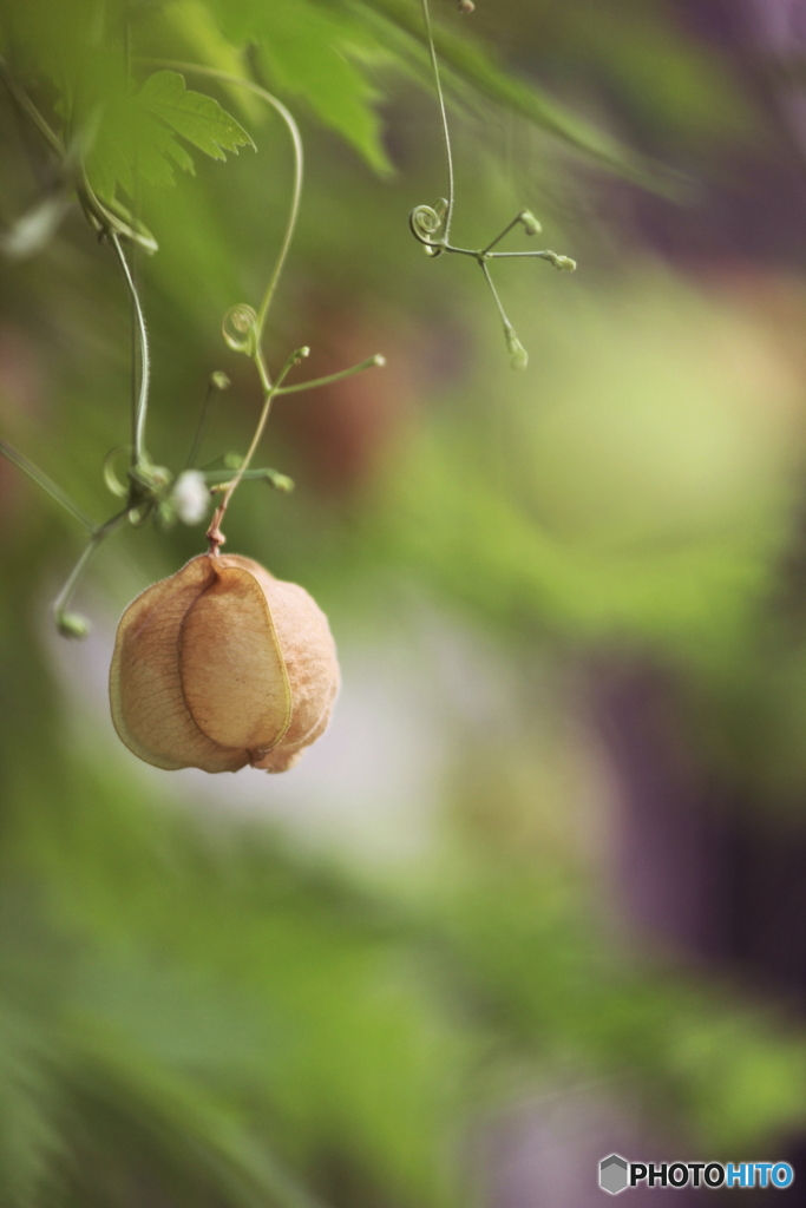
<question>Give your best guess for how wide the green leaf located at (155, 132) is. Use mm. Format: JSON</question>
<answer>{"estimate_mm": 17}</answer>
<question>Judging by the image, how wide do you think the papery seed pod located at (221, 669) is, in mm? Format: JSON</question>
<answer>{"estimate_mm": 28}</answer>
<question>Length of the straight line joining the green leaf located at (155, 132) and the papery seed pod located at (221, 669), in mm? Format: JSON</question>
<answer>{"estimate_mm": 67}</answer>
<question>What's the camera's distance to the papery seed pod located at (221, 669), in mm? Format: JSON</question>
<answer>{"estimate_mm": 208}</answer>
